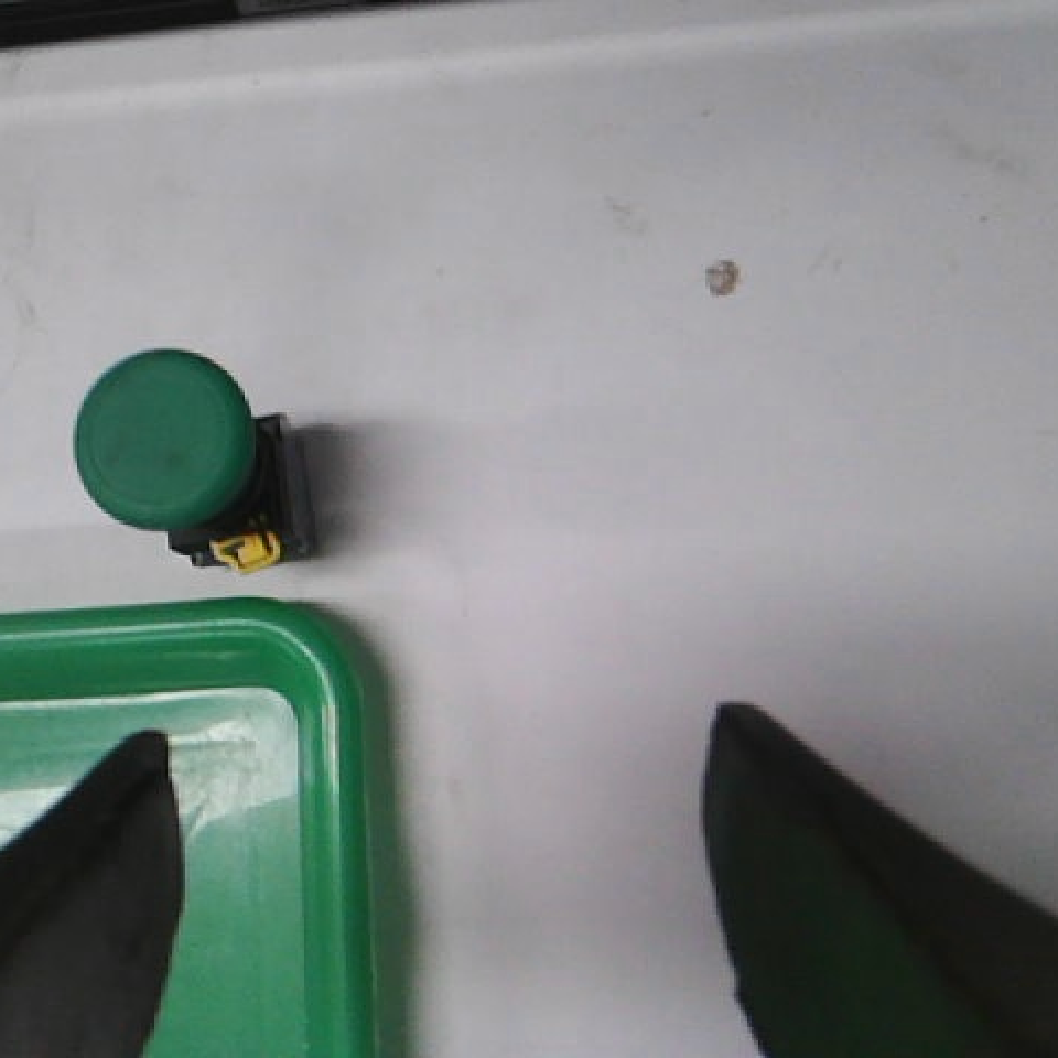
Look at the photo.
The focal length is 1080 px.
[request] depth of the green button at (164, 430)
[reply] About 0.231 m from the camera.
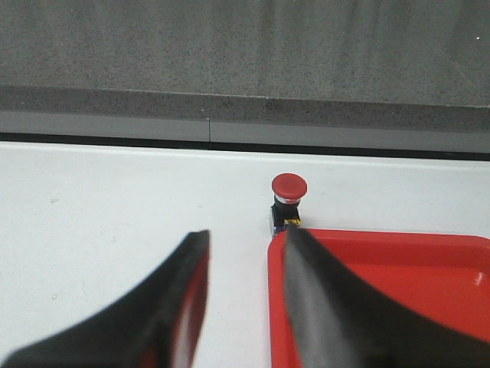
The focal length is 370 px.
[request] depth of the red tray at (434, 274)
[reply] About 0.409 m from the camera.
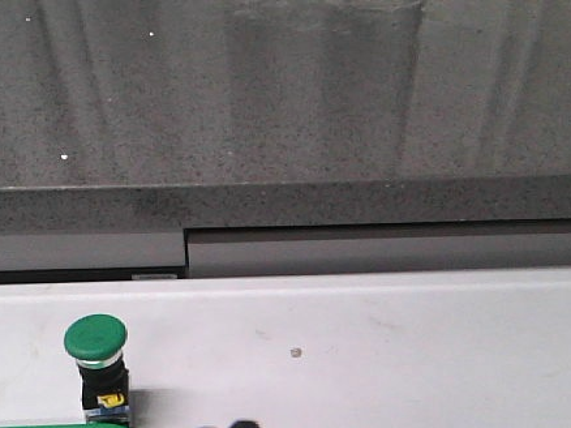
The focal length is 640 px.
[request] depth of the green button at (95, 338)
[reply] About 0.392 m from the camera.
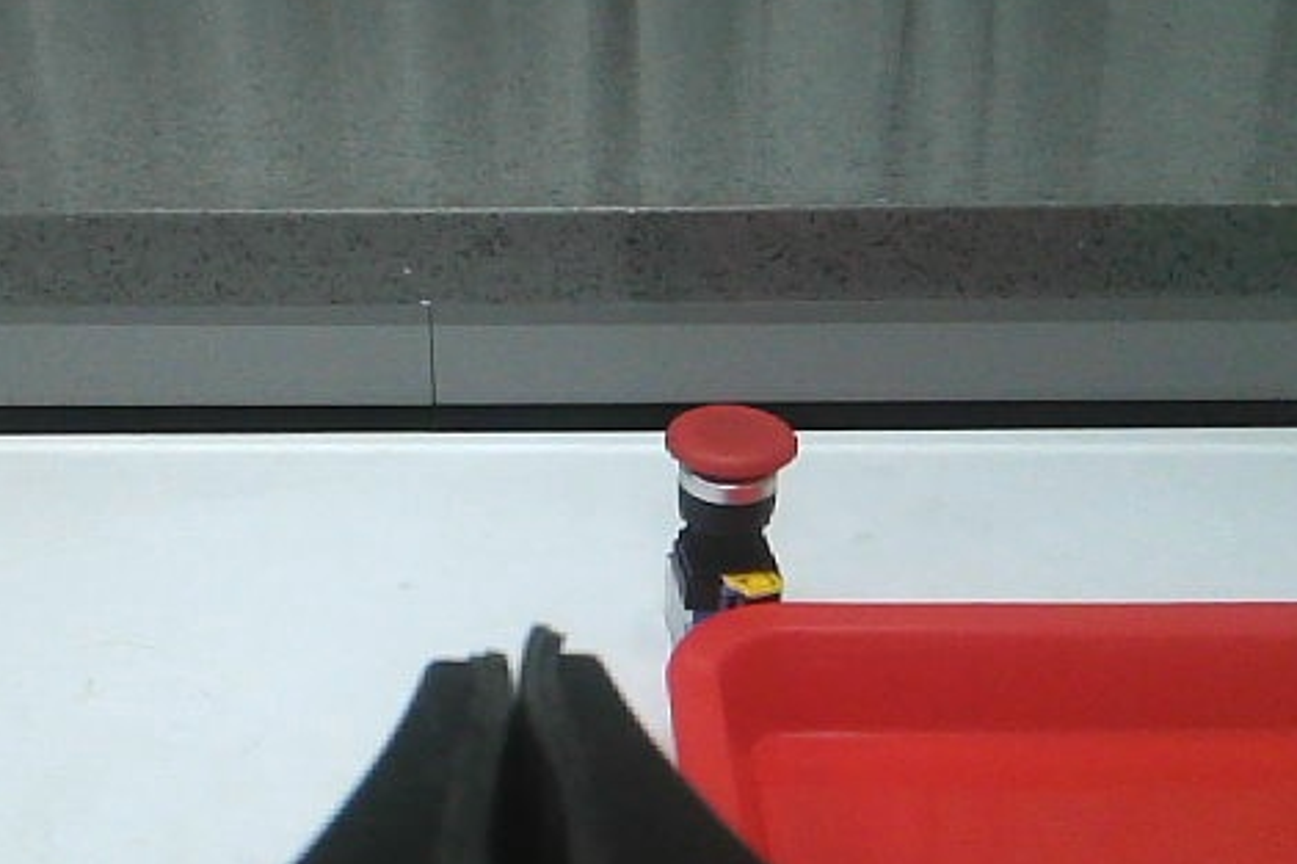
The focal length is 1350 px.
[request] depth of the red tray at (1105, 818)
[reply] About 0.356 m from the camera.
